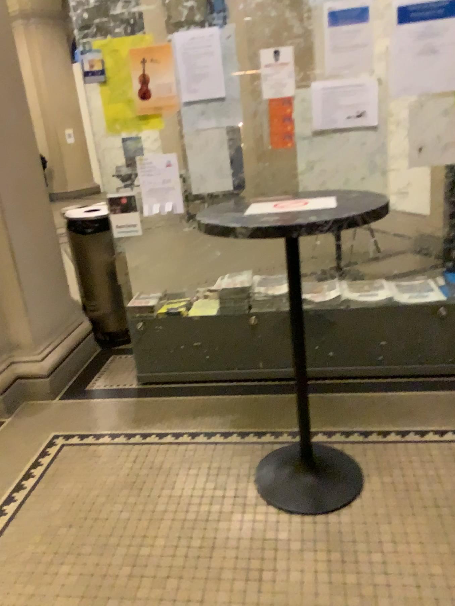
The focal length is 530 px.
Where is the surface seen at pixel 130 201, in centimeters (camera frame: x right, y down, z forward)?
(-51, -53, 274)

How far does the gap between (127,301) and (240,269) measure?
67cm

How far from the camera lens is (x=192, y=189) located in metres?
2.70

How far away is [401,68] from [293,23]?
0.52m

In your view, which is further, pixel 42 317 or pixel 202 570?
pixel 42 317

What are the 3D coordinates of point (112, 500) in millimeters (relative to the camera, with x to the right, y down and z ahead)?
(-466, 801, 2147)

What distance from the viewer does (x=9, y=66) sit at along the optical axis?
2.91 m

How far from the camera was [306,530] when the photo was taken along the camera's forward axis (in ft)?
6.20

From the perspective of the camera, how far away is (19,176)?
298 centimetres

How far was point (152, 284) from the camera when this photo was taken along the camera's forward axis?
290cm

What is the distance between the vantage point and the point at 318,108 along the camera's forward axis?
2.46m

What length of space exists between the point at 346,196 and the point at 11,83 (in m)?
2.11

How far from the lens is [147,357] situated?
3.05m

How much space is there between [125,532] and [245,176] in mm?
1707

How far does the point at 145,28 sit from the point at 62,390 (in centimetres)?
199

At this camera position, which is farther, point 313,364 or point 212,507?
point 313,364

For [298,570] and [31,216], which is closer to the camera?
[298,570]

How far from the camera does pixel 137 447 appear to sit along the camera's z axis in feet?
8.19

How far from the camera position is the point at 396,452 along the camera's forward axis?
2264 millimetres

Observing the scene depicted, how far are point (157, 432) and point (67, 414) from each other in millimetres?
579

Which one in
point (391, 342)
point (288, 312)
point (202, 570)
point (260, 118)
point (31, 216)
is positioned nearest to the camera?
point (202, 570)

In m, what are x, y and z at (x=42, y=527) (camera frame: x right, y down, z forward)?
(-0.71, 0.86, 2.03)

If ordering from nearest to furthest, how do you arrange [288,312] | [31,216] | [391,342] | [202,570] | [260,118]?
1. [202,570]
2. [288,312]
3. [260,118]
4. [391,342]
5. [31,216]
